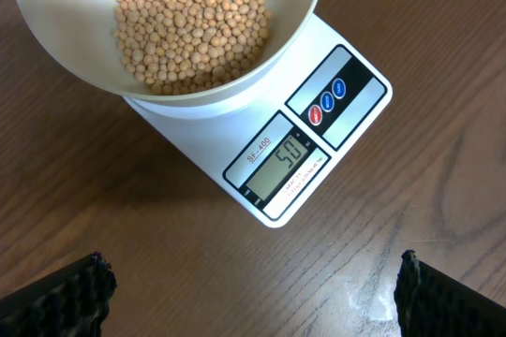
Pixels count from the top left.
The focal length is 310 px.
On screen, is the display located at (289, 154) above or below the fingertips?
Above
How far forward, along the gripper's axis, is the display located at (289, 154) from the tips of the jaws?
15cm
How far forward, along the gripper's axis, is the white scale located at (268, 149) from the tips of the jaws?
15cm
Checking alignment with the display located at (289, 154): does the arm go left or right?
Right
